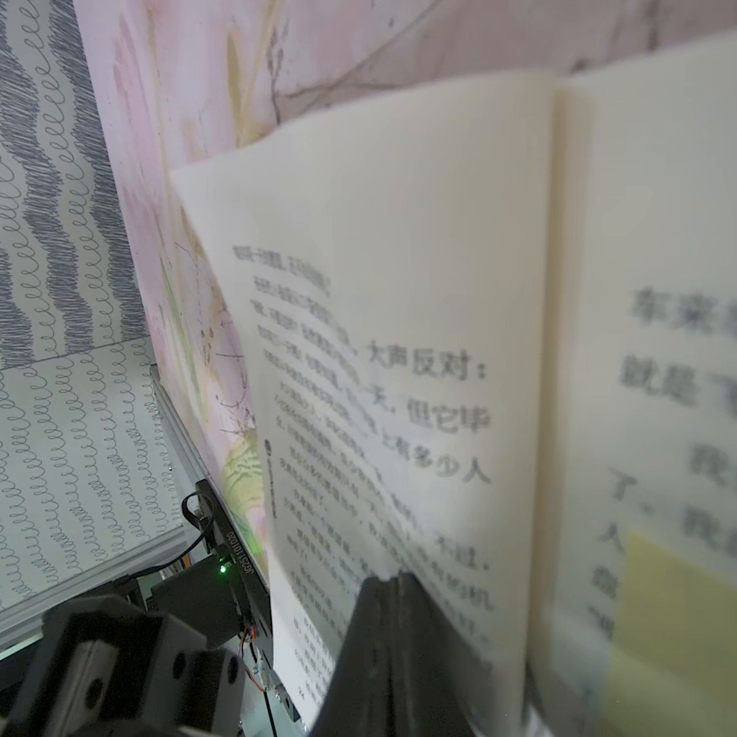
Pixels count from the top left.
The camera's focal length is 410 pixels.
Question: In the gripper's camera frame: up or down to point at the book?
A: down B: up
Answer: B

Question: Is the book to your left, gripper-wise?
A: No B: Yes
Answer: A

